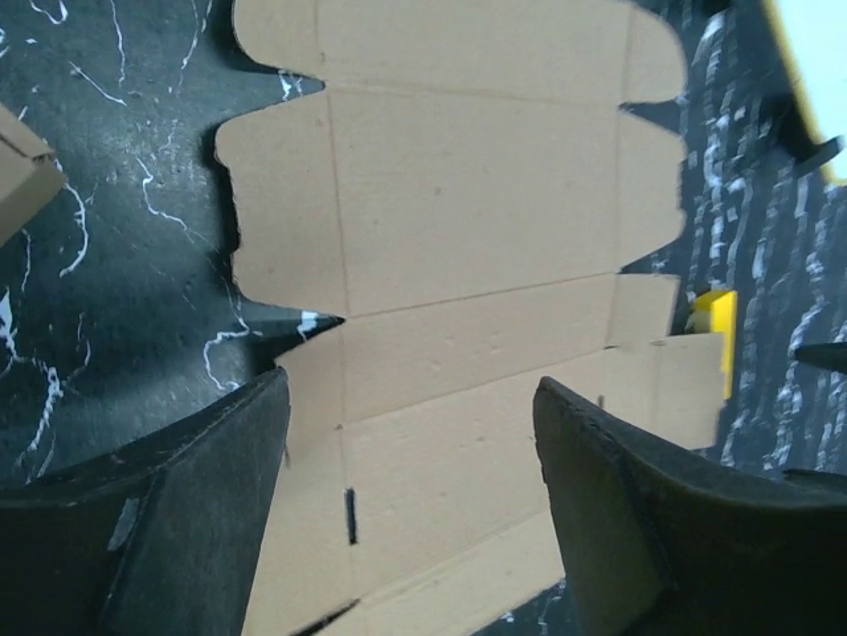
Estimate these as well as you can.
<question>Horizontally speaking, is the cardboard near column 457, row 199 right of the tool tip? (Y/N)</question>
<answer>Y.</answer>
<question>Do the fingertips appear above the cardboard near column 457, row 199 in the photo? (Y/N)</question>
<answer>N.</answer>
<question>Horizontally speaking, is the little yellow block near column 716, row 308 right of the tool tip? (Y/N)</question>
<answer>Y.</answer>
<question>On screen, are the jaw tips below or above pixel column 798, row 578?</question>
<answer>Above.</answer>
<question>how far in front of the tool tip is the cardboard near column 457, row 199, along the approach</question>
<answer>11.4 centimeters.</answer>
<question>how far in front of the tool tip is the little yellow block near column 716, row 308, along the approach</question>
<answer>15.8 centimeters.</answer>
